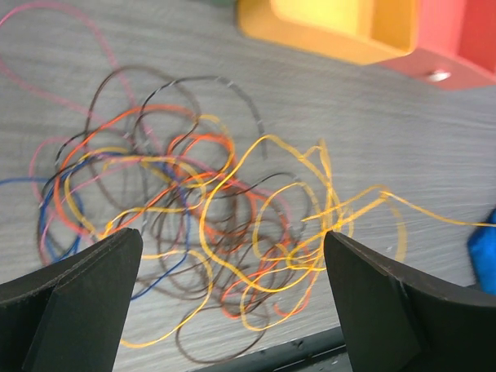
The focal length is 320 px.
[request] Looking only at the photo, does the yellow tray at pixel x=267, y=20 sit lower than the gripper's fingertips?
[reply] No.
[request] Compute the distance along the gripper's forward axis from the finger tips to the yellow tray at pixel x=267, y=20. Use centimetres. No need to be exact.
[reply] 20 centimetres.
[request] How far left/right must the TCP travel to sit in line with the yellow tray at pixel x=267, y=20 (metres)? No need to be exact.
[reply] Right: 0.03 metres.
